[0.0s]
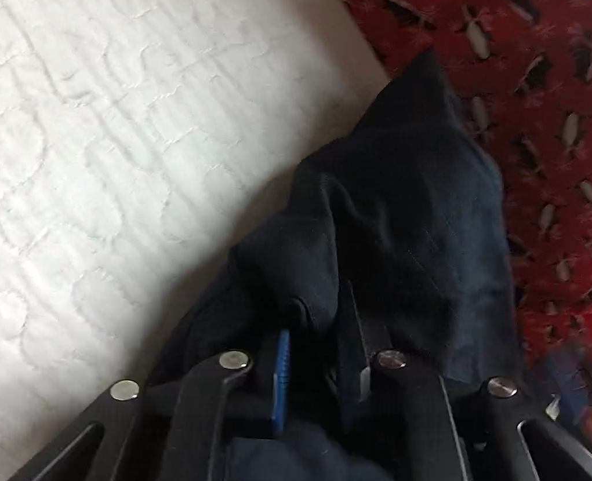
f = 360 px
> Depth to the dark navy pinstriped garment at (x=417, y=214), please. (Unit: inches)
approximately 5.5 inches
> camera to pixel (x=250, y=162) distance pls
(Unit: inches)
approximately 6.2 inches
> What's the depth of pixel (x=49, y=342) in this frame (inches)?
approximately 3.5 inches
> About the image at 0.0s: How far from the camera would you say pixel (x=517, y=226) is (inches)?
approximately 13.4 inches
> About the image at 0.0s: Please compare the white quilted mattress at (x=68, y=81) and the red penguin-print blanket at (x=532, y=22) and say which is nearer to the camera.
the white quilted mattress
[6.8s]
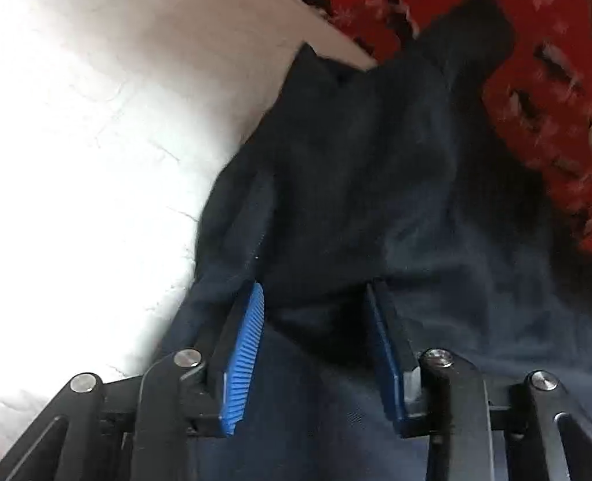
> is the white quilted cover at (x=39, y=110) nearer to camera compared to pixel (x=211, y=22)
yes
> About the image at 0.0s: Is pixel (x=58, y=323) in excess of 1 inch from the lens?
yes
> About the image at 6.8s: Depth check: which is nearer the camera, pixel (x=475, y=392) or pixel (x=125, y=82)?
pixel (x=475, y=392)
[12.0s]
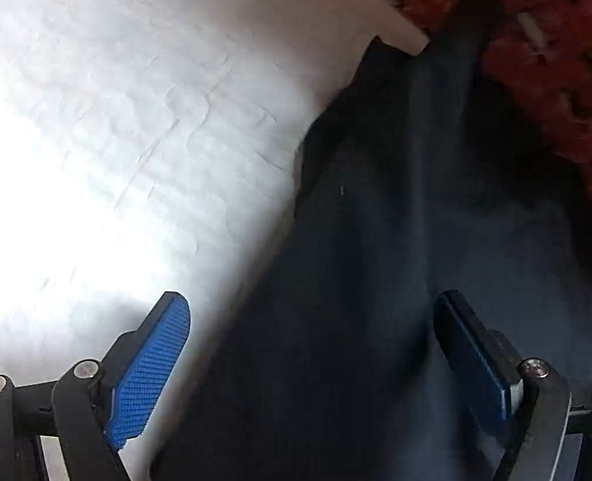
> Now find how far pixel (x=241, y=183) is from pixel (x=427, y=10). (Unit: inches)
approximately 7.5 inches
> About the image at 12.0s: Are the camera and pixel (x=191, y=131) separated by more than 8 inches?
no
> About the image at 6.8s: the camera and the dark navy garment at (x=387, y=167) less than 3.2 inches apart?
no
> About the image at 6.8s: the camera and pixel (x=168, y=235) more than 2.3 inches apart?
yes
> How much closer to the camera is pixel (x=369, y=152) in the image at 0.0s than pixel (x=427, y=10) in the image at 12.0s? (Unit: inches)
2.2 inches
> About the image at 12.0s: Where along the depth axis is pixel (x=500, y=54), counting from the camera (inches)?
approximately 8.1 inches
